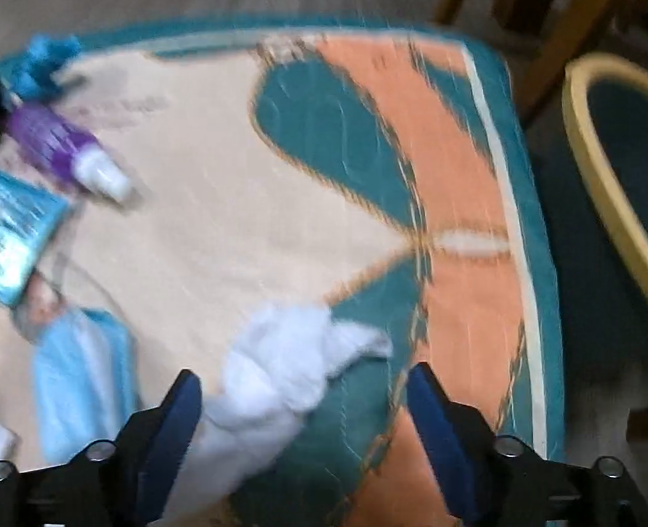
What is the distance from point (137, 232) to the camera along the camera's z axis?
177 millimetres

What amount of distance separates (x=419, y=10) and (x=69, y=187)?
0.791m

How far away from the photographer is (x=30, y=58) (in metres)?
0.180

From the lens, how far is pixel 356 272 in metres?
0.171

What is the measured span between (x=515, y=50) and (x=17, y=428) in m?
0.934

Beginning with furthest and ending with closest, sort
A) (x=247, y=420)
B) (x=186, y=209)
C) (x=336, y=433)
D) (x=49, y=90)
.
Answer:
(x=49, y=90), (x=186, y=209), (x=336, y=433), (x=247, y=420)

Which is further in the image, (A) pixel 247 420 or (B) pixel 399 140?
(B) pixel 399 140

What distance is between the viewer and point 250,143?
0.201m

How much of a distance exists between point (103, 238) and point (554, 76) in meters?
0.445

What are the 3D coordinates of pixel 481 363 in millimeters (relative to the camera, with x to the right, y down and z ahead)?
(70, 44, 153)

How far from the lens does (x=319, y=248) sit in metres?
0.176

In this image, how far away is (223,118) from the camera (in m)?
0.208

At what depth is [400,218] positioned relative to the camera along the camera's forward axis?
7.18 inches

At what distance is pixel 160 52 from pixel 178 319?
0.675 ft

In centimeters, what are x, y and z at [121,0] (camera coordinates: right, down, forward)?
(-50.9, -68.4, 69.7)

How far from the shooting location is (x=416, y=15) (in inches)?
26.15

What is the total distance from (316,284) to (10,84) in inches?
11.09

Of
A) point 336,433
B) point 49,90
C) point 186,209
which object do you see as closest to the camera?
point 336,433

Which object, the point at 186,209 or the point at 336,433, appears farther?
the point at 186,209

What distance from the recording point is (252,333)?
5.35 inches

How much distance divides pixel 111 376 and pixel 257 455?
63mm

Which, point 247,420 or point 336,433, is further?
point 336,433

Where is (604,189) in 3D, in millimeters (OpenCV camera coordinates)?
(155, -42, 164)
